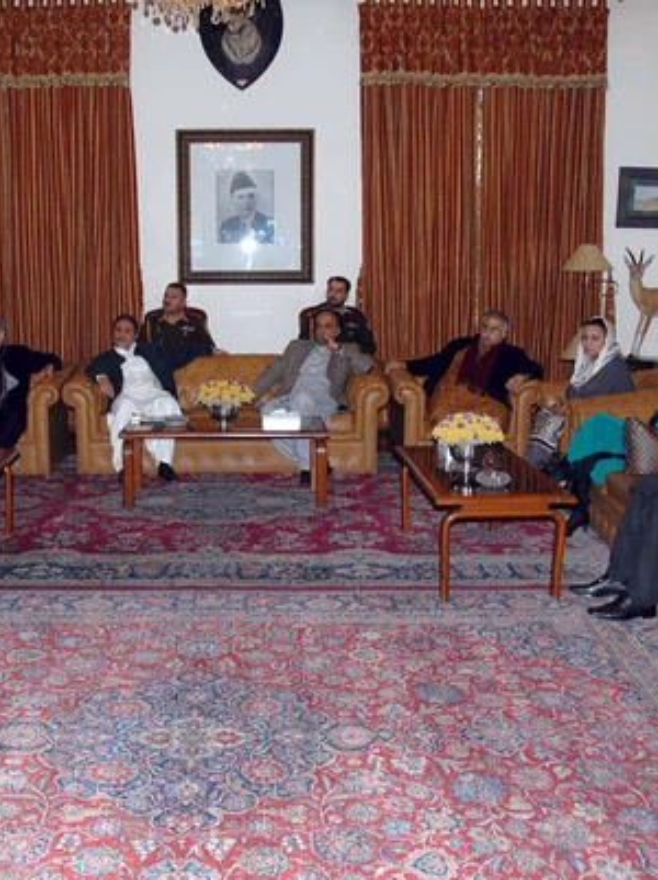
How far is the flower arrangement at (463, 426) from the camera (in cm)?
556.2
